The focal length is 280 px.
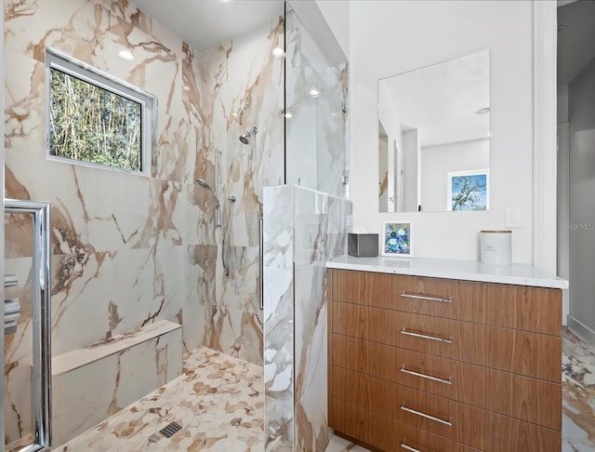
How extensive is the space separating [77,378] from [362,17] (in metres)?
2.92

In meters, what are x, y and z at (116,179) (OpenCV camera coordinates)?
(-1.34, -0.34, 2.08)

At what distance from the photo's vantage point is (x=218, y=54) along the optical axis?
264 centimetres

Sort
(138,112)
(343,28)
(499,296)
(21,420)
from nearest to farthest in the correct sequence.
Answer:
1. (499,296)
2. (21,420)
3. (343,28)
4. (138,112)

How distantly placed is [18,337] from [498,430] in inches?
90.2

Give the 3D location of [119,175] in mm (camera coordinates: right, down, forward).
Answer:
(-1332, -379, 2100)

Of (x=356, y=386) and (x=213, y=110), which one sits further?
(x=213, y=110)

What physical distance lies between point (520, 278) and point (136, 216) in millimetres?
2429

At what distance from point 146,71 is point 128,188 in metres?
0.97

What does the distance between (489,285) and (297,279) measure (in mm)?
802

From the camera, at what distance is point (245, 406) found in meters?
1.88

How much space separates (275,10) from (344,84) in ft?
2.96

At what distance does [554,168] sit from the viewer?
4.83 feet

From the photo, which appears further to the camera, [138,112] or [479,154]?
[138,112]

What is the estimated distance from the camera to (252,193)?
2426mm

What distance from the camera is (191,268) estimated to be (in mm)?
2668

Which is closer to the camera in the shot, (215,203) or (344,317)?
(344,317)

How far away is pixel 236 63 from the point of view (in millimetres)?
2520

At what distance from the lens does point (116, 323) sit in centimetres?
205

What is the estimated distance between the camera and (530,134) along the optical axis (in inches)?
60.5

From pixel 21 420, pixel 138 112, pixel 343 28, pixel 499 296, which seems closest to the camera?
pixel 499 296

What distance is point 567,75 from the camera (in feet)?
5.06

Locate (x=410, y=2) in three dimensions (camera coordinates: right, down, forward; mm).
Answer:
(740, -1465, 1840)
